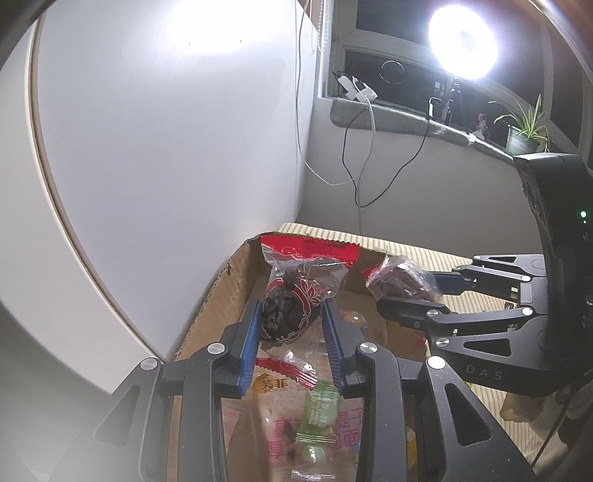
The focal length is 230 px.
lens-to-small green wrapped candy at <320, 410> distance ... 11.5 centimeters
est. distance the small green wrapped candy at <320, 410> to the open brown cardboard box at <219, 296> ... 12.1 centimeters
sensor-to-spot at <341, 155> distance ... 59.2 centimeters
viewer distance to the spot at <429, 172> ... 55.2 centimeters
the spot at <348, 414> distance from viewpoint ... 11.8 centimeters
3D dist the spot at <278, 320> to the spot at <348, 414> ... 8.7 centimeters
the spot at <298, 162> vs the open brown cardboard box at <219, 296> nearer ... the open brown cardboard box at <219, 296>
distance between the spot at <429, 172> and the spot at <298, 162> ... 38.7 centimeters
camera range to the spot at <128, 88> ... 6.3 centimeters
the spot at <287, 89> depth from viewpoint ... 29.3 centimeters
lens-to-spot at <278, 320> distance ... 10.9 centimeters
